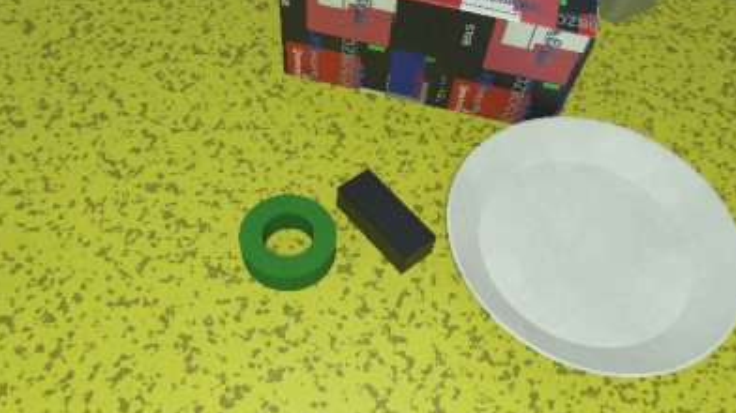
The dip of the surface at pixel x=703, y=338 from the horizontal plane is 40°.
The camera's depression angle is 55°.
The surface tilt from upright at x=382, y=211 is 90°.
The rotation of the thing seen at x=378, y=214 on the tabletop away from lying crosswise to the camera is 50°.
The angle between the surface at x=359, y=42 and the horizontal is 90°.
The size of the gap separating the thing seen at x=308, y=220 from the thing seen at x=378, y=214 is 1.5 centimetres.
